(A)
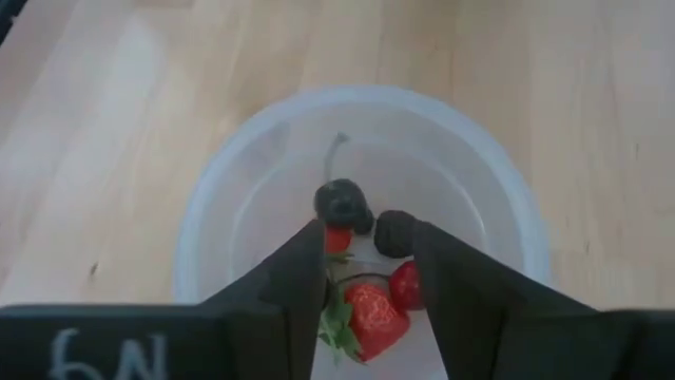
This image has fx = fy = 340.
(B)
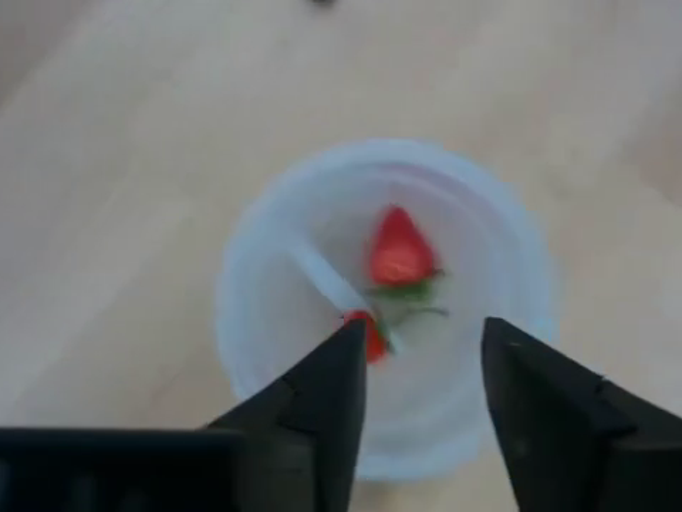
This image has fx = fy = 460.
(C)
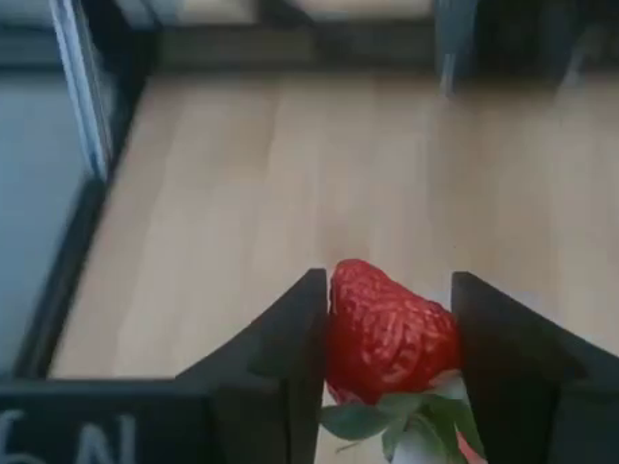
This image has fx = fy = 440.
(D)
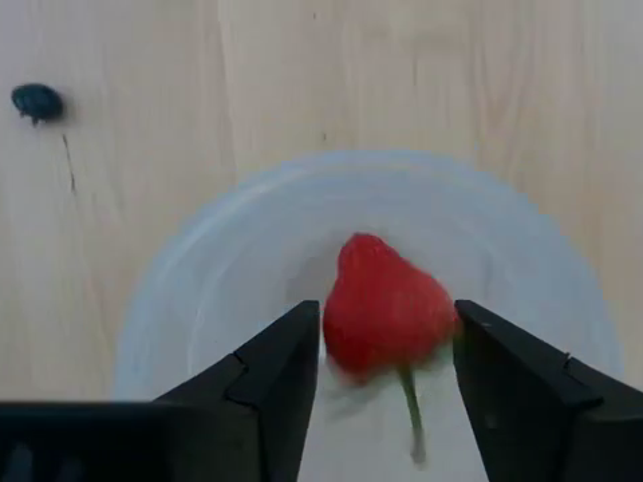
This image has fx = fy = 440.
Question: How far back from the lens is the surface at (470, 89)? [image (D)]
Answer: From the lens, the surface at (470, 89) is about 6.7 inches away.

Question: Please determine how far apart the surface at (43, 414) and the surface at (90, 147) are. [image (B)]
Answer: Taking depth into account, the surface at (43, 414) and the surface at (90, 147) are 5.0 inches apart.

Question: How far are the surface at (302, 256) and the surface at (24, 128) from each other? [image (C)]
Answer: Measured in 3D, the distance from the surface at (302, 256) to the surface at (24, 128) is 12.1 inches.

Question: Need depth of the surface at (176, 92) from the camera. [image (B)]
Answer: From where the picture was taken, the surface at (176, 92) is about 8.9 inches away.

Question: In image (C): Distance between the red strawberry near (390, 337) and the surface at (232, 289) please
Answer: Between the red strawberry near (390, 337) and the surface at (232, 289), the distance is 10.1 inches.

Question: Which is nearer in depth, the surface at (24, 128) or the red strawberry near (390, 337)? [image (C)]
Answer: Of the surface at (24, 128) and the red strawberry near (390, 337), the one in front from the camera's view is the red strawberry near (390, 337).

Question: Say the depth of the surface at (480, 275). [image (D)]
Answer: The surface at (480, 275) sits 6.7 inches from the camera.

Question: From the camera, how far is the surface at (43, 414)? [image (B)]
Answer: The picture puts the surface at (43, 414) at a depth of 8.8 inches.

